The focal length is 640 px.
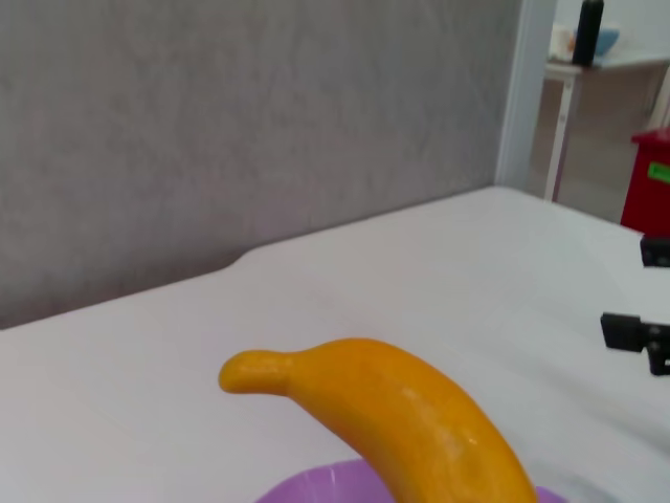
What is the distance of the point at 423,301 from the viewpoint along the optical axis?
0.526m

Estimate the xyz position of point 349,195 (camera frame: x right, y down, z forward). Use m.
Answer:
(0.022, -0.062, 0.666)

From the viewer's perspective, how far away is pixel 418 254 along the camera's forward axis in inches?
23.96

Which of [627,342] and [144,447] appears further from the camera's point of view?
[144,447]

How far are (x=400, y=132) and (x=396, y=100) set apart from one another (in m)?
0.036

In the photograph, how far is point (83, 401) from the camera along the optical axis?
40.7 cm

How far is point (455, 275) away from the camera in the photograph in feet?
1.866

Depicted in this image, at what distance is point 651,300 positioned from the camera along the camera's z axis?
0.534 meters

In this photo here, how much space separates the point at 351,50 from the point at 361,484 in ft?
1.366

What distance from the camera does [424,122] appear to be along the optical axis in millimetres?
682

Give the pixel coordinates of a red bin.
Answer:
(649,179)

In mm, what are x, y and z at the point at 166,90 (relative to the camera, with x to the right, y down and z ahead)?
(-129, -131, 513)

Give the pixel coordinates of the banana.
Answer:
(397, 414)

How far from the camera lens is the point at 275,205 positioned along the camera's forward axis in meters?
0.618

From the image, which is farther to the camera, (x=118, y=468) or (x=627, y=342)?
(x=118, y=468)

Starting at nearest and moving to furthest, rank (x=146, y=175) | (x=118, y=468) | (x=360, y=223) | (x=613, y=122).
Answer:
(x=118, y=468), (x=146, y=175), (x=360, y=223), (x=613, y=122)

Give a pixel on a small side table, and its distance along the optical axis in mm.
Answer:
[622, 63], 1460 mm

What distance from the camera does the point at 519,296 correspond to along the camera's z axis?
1.760ft

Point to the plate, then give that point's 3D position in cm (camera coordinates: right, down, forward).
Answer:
(325, 484), at (-0.1, 10.9, 30.3)

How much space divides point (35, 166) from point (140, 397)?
0.652ft

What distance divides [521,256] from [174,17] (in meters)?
0.370
